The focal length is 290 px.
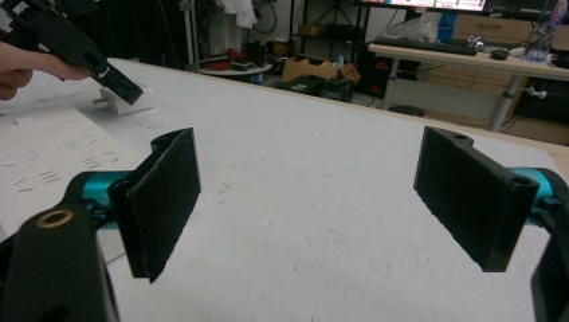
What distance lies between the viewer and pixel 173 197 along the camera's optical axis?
0.278 ft

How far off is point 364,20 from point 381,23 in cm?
17.1

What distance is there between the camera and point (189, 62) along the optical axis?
253.2 centimetres

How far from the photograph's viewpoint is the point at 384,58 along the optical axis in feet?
8.49

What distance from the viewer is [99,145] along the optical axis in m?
0.23

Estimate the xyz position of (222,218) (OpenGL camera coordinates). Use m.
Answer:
(-0.045, -0.042, -0.211)

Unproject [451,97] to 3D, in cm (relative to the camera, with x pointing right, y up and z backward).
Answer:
(95.5, 36.0, -165.6)

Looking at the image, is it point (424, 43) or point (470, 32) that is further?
point (470, 32)

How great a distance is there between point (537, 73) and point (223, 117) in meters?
1.25

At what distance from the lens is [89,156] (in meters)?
0.22

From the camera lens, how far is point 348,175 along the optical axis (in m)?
0.27

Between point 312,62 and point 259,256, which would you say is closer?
point 259,256

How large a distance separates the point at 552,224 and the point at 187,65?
273.3cm

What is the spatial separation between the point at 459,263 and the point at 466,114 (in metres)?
1.77

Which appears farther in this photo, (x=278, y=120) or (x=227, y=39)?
(x=227, y=39)

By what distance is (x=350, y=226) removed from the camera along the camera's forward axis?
212 mm

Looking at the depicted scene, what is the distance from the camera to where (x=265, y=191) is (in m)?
0.24

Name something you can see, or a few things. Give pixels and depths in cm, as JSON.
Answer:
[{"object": "charger", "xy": [138, 105], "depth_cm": 37.1}]
